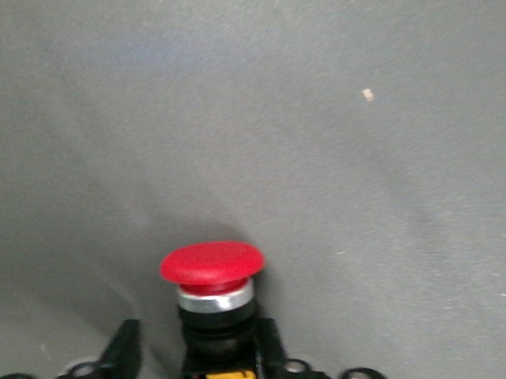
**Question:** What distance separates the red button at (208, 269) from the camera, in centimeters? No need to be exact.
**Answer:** Roughly 12 cm.

